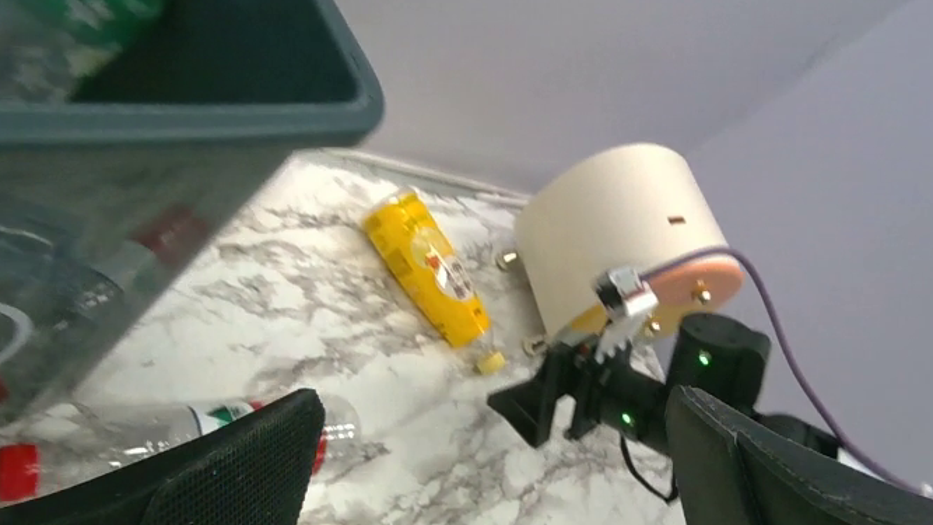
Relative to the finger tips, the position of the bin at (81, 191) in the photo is higher.
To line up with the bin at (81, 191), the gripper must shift left.
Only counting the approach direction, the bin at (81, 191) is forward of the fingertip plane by 0.058 metres.
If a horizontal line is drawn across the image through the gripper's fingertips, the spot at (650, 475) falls below it.
